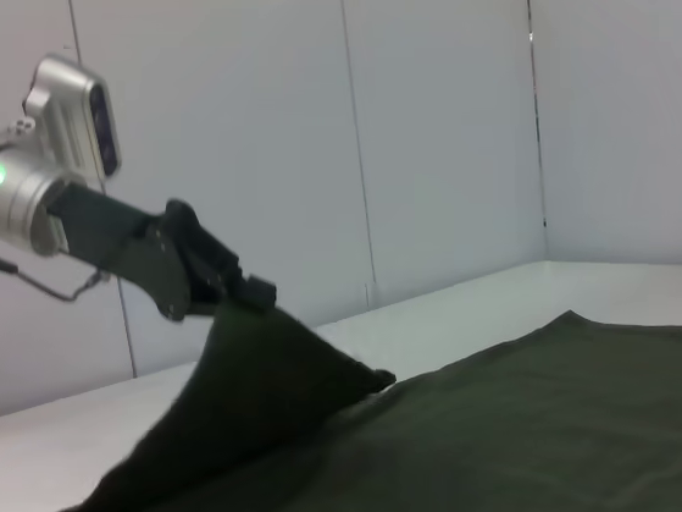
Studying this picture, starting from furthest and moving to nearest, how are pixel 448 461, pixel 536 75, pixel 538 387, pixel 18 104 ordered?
1. pixel 536 75
2. pixel 18 104
3. pixel 538 387
4. pixel 448 461

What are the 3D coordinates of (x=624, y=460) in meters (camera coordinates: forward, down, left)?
(0.482, 0.133, -0.184)

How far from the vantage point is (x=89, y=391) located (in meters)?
0.867

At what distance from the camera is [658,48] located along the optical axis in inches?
43.07

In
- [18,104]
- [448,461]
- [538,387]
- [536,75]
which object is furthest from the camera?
[536,75]

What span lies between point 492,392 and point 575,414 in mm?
87

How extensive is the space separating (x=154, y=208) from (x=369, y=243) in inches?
13.46

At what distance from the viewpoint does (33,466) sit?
2.047ft

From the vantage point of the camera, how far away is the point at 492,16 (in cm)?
123.2

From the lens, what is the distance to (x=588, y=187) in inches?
48.73

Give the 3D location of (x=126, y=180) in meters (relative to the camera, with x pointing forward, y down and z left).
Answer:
(0.886, -0.090, 0.255)

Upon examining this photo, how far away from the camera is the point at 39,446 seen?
0.670 metres

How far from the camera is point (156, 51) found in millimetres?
900

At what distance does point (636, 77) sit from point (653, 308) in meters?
0.424

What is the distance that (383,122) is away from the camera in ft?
3.673

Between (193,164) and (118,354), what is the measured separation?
25.2 centimetres

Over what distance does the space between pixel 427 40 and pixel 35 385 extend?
2.456ft

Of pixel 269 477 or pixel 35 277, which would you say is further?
pixel 35 277

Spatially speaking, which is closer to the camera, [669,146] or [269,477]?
[269,477]

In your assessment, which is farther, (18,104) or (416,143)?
(416,143)

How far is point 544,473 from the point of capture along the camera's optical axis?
0.475 m

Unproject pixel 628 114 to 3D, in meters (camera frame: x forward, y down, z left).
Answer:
(1.152, -0.218, -0.444)

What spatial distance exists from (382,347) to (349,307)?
24.4 cm
